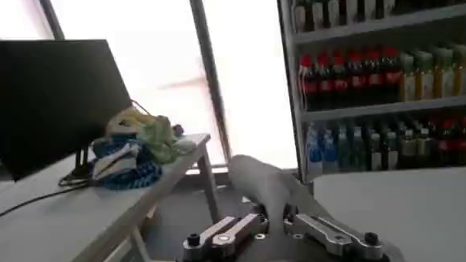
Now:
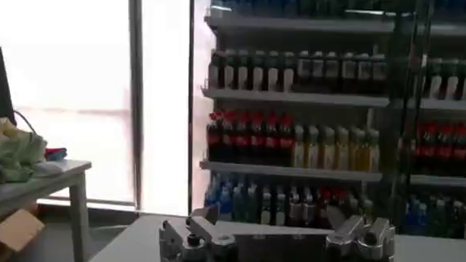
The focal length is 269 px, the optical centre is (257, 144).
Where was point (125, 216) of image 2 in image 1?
[222, 177]
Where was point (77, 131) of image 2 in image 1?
[161, 106]
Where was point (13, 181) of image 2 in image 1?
[165, 162]
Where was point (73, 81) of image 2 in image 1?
[146, 59]
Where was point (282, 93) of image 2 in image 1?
[382, 20]
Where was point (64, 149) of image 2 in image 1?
[179, 126]
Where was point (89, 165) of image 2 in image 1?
[209, 136]
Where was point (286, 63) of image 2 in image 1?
out of view
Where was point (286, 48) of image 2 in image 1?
out of view
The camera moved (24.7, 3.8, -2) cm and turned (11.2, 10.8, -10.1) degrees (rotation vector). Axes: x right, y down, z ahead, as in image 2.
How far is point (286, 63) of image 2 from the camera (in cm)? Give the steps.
Match in image 1: out of view, so can't triangulate
Depth by eye ≈ 129.0 cm
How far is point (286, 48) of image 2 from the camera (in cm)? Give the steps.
Match in image 1: out of view, so can't triangulate
Depth by eye ≈ 155.9 cm
